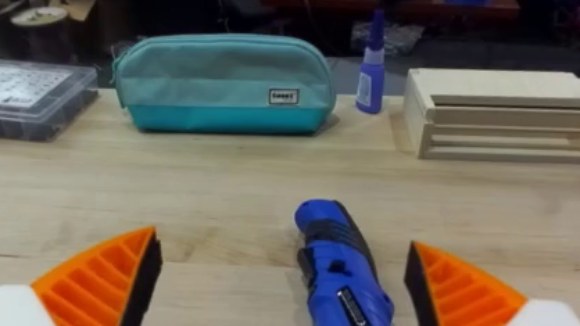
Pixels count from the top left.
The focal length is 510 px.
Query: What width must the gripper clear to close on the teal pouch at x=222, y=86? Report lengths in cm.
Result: That'd be about 10.5 cm.
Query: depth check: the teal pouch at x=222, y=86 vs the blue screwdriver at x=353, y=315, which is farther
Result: The teal pouch sits farther back.
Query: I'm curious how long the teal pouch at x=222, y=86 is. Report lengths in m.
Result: I'd guess 0.241 m.
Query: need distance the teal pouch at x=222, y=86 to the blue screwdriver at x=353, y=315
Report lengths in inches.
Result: approx 13.1 in
